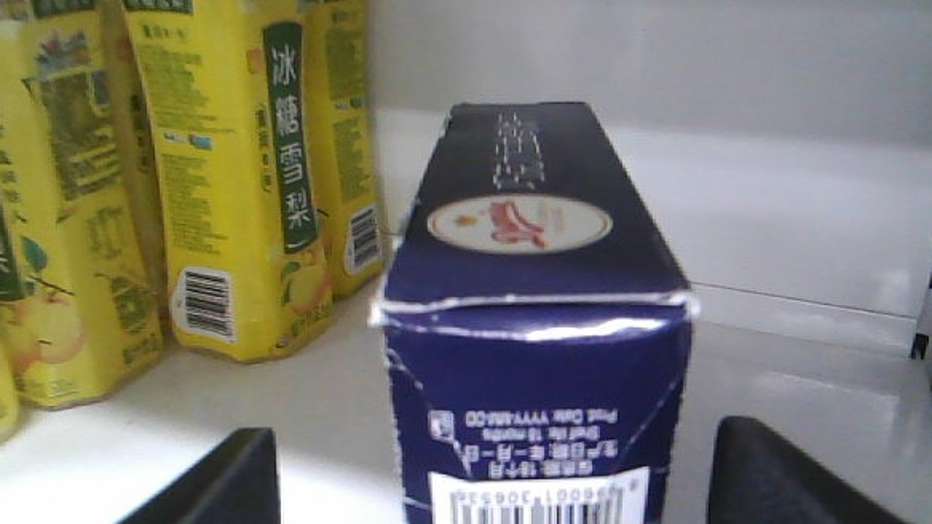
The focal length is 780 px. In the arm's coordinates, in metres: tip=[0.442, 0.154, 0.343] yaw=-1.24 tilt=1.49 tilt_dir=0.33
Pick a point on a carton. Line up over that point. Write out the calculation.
Carton: at (532, 452)
Going straight down, the gripper lands at: (496, 481)
Gap right in the image: about 0.005 m
Gap up in the image: about -0.009 m (as if seen from straight overhead; perspective puts the point's pixel above the landing spot)
Image right, in the arm's axes = (cos(yaw), sin(yaw)) = (cos(-1.24), sin(-1.24)) = (0.325, -0.946)
Image up, in the arm's axes = (-sin(yaw), cos(yaw)) = (0.946, 0.325)
Move = gap right * image right + gap up * image up = 0.005 * (0.325, -0.946) + (-0.009) * (0.946, 0.325) = (-0.007, -0.008) m
Goal = tip + move = (0.442, 0.154) + (-0.007, -0.008) = (0.435, 0.146) m
Length of the move = sqrt((-0.007)^2 + (-0.008)^2) = 0.011 m
Lined up before moving (within 0.02 m)? 0.011 < 0.02, so yes
